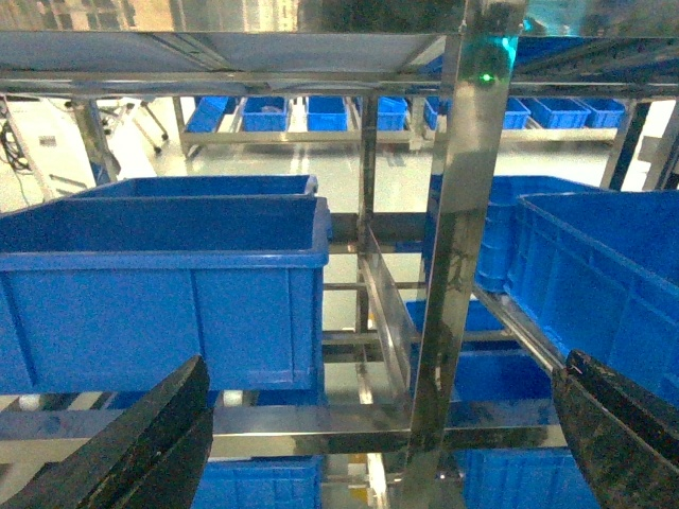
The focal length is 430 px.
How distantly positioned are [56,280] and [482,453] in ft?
2.197

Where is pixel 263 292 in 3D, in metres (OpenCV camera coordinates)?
(-0.090, 0.028, 0.446)

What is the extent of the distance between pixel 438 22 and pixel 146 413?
0.270m

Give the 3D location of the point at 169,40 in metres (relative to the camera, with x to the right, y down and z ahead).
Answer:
(-0.139, -0.173, 0.327)

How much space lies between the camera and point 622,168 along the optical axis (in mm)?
1064

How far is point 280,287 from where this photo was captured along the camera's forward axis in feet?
1.460

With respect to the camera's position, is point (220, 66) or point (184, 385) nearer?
point (184, 385)

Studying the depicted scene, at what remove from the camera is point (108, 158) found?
100.9 centimetres

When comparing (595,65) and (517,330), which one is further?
(517,330)

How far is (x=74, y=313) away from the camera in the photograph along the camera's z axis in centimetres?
45.1

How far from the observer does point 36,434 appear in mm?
447

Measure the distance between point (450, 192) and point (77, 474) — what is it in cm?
28.7

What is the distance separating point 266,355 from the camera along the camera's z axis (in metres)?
0.477

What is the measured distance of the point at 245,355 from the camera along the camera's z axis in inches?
18.74

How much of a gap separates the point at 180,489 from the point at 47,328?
47.0 cm

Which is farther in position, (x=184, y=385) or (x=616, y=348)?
(x=616, y=348)

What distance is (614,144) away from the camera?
106.3 centimetres

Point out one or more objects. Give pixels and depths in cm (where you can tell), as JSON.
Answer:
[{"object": "blue crate", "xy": [160, 286], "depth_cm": 44.1}, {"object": "shelf", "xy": [456, 265]}]
